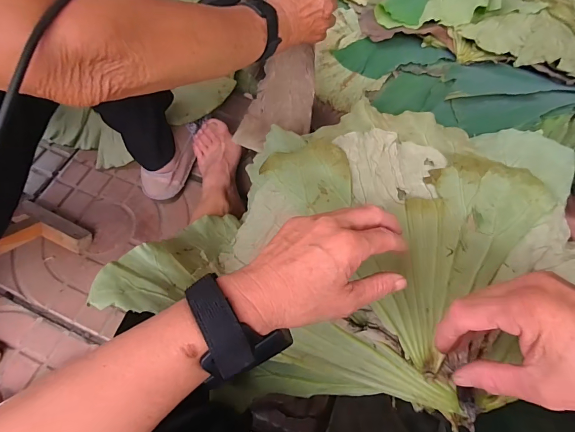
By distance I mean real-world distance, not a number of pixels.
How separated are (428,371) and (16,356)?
24.06 inches

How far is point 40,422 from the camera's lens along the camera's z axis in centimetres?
18.8

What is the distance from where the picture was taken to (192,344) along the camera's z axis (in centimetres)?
21.5

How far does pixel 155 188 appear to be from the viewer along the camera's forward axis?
0.62 m

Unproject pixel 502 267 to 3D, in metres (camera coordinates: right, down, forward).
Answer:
(0.230, 0.054, 0.366)

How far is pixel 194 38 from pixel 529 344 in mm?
323

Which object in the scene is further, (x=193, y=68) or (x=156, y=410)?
(x=193, y=68)

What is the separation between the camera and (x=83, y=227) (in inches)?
25.06

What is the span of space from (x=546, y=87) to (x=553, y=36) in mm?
134

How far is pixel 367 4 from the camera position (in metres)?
0.72

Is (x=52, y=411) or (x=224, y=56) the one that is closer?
(x=52, y=411)

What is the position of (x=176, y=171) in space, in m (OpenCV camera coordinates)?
(-0.197, -0.081, 0.628)

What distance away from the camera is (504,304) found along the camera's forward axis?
216mm

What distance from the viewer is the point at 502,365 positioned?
228 mm

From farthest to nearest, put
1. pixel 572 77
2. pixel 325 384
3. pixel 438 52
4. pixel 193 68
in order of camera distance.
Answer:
pixel 438 52 → pixel 572 77 → pixel 325 384 → pixel 193 68

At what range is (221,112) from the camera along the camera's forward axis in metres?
0.72

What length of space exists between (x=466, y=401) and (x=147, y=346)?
240 mm

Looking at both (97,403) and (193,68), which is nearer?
(97,403)

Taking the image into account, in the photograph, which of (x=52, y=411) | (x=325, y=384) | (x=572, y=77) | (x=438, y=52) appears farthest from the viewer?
(x=438, y=52)

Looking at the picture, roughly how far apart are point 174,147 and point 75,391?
0.48m

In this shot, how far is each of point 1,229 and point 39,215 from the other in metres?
0.23

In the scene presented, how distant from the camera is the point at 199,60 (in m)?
0.29

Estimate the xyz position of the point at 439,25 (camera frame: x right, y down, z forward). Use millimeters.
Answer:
(279, -351, 613)
